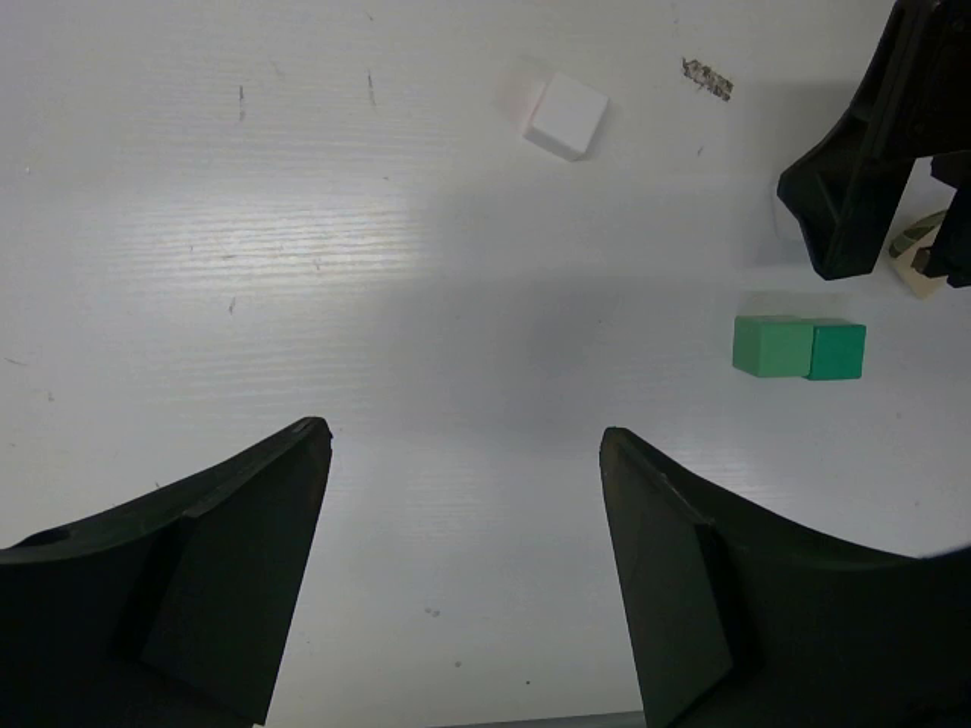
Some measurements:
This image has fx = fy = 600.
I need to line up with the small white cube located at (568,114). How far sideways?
For the small white cube located at (568,114): 4.3 centimeters right.
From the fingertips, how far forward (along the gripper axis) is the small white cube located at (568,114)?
The small white cube located at (568,114) is 18.9 centimeters ahead.
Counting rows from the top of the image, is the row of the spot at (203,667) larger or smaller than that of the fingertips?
The row number is larger for the spot at (203,667).
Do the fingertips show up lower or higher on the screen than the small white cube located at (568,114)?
In the picture, the fingertips appear lower than the small white cube located at (568,114).
